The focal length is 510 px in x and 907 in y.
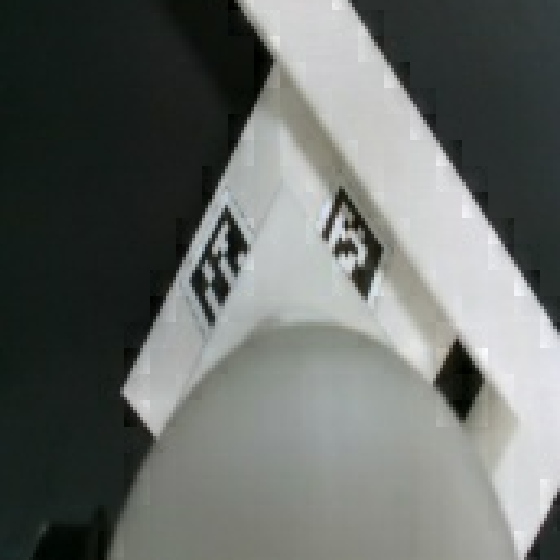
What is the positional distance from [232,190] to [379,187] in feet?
0.167

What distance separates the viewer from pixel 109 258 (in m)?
0.191

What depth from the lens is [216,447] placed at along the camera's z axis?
66mm

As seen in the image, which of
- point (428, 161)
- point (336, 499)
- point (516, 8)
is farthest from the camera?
point (516, 8)

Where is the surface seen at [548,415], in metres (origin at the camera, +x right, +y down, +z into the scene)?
(0.089, 0.025, 0.166)

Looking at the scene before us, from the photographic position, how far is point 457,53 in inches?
7.29

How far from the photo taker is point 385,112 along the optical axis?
158mm

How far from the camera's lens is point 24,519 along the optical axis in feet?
0.653

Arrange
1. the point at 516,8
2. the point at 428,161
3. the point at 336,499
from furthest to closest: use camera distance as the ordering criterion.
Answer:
the point at 516,8 > the point at 428,161 > the point at 336,499

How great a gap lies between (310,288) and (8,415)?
129 millimetres

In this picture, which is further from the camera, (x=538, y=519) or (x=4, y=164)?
(x=4, y=164)

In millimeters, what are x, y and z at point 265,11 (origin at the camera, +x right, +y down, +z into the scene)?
(-4, -45, 155)

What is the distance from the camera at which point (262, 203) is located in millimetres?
174

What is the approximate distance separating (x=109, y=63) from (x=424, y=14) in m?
0.113

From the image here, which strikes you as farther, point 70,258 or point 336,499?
point 70,258

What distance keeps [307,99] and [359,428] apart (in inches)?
3.96

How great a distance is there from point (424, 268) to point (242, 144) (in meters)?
0.066

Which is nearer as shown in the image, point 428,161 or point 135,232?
point 428,161

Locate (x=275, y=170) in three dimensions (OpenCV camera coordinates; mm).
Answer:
(-2, -21, 176)

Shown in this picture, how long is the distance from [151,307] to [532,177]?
0.144 m

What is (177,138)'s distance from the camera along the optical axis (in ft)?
0.616

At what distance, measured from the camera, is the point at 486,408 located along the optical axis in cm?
18.2

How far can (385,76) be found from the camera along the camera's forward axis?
0.157 metres
